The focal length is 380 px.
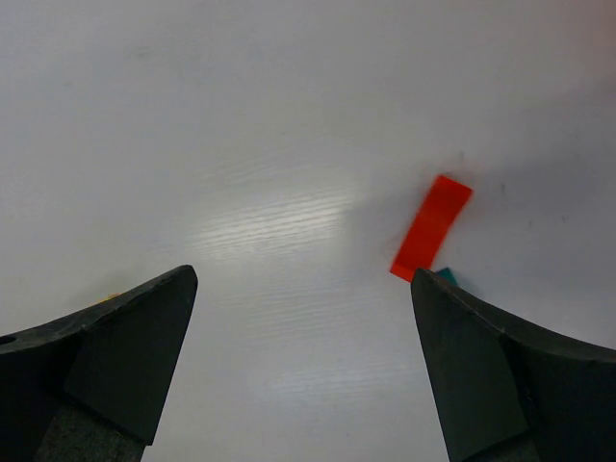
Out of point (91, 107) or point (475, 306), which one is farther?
point (91, 107)

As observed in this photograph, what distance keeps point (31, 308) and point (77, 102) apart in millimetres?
219

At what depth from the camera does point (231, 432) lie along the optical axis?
1.129ft

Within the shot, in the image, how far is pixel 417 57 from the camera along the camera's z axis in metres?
0.270

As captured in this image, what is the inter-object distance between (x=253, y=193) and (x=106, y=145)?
0.501 feet

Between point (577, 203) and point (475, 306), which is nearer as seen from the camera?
point (475, 306)

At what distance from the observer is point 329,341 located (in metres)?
0.310

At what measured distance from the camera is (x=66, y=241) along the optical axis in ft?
1.209

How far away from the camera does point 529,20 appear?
0.250m

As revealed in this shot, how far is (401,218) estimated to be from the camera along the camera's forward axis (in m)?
0.285

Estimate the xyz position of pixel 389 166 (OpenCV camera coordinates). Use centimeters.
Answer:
(5.4, -4.6, 28.3)

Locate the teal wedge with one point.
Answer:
(446, 276)

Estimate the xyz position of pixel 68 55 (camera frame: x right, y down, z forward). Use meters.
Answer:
(-0.229, -0.160, 0.346)

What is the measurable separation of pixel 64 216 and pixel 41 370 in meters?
0.358

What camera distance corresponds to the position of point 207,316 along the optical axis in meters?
0.337

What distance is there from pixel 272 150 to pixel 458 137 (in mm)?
141

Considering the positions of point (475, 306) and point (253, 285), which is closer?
point (475, 306)

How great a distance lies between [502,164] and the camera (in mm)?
263
